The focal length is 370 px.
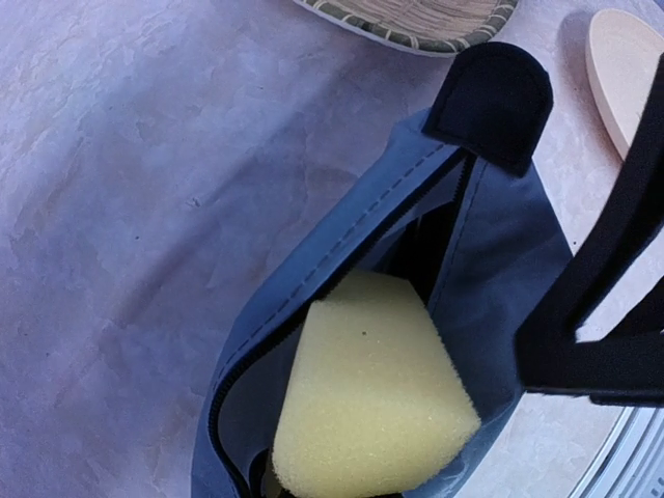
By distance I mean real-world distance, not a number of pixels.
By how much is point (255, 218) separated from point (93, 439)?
6.14 inches

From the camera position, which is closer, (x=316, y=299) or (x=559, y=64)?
(x=316, y=299)

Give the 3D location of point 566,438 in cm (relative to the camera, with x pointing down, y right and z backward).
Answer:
(11.9, 14.8, -17.8)

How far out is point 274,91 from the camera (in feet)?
0.624

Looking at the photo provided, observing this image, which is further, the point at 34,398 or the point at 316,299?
the point at 34,398

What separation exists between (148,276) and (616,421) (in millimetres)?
311

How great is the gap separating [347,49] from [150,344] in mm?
199

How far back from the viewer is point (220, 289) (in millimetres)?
174

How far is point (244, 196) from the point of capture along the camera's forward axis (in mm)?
181

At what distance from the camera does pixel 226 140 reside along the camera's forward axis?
184 mm

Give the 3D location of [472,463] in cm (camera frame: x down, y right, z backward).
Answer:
(11.9, 7.8, -17.1)

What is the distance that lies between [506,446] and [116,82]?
320 millimetres

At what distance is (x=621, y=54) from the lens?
0.218 m

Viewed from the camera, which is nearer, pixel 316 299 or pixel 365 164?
pixel 316 299

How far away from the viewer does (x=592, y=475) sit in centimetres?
17.5

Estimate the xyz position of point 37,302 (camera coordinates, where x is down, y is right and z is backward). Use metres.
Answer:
(0.030, -0.170, -0.162)

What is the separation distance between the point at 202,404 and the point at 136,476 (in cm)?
6.5

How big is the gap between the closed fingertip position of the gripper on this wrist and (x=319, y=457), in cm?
4.5

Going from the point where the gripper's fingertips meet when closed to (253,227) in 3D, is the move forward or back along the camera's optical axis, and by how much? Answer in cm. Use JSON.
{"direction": "forward", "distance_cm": 8.5}

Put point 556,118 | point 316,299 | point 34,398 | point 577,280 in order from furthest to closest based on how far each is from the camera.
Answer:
point 556,118
point 34,398
point 316,299
point 577,280

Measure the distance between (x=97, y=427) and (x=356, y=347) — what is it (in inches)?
7.13

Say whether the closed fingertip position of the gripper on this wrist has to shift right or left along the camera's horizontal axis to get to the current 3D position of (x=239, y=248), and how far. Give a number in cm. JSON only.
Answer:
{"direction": "left", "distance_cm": 4.8}

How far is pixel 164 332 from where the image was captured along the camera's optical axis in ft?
0.552

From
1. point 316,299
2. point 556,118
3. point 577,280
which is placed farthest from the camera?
point 556,118

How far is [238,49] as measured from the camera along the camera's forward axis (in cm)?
19.2

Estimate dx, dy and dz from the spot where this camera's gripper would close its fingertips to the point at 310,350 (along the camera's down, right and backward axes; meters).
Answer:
(-0.033, -0.005, 0.031)

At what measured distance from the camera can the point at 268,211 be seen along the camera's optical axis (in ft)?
0.594
